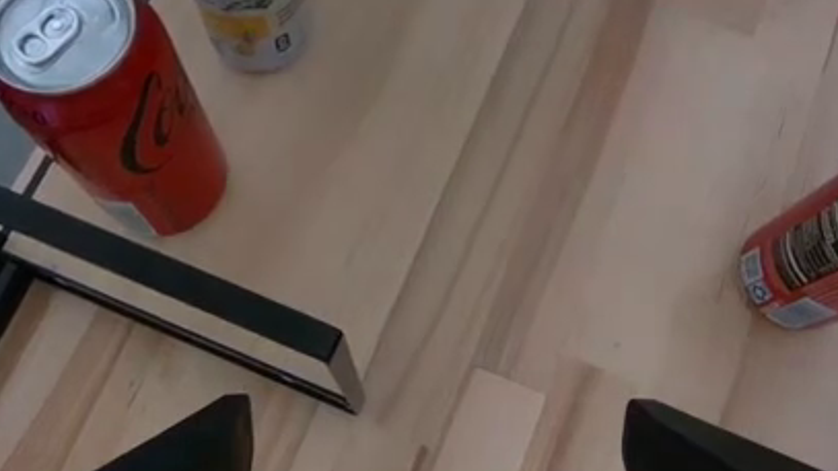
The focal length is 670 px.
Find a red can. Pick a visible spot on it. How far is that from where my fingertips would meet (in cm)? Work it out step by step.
Where the fingertips would meet: pixel (457, 435), depth ~ 11.0 cm
Red can: pixel (103, 97), depth ~ 22.7 cm
Forward = object depth - fingertip depth = 22.7 - 11.0 = 11.7 cm
Right of the fingertips ~ -11.0 cm
Down from the fingertips ~ -9.5 cm
Straight-line distance = sqrt(forward**2 + right**2 + down**2) = sqrt(11.7**2 + (-11.0)**2 + (-9.5)**2) = 18.7 cm
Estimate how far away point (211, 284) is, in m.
0.193
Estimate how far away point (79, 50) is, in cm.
22.5
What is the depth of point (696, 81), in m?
0.414
